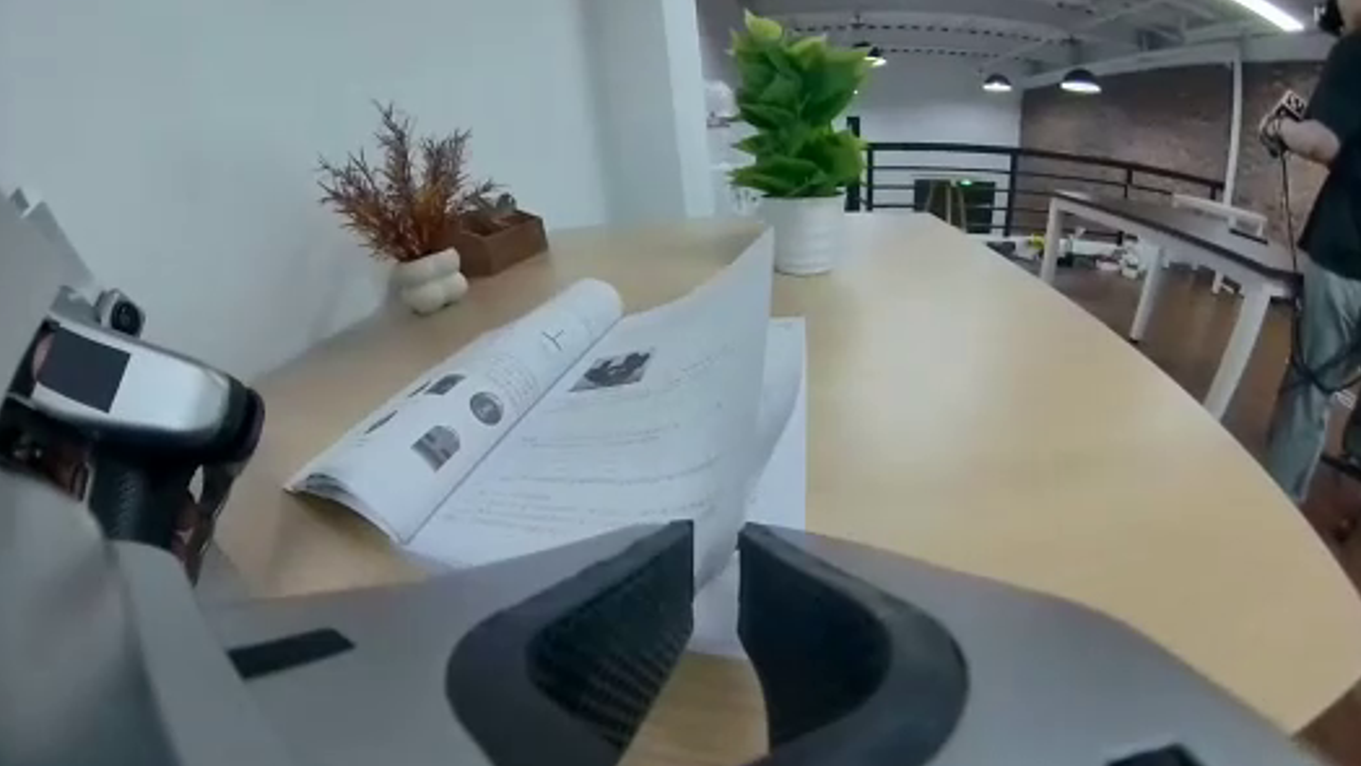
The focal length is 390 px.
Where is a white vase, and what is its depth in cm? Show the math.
Position in the image: (806, 224)
Endpoints: (776, 236), (841, 234)
Size in the image = √((841 - 776)² + (236 - 234)²) = 65 px
Real size ≈ 7.9 cm
Depth = focal length × real size / size in the image = 390 × 7.9 / 65 = 47.4 cm
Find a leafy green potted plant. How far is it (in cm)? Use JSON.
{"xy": [793, 94], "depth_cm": 36.1}
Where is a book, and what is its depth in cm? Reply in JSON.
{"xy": [585, 416], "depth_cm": 22.7}
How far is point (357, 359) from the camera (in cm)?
38.0
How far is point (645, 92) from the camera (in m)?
1.293
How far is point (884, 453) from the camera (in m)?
0.195
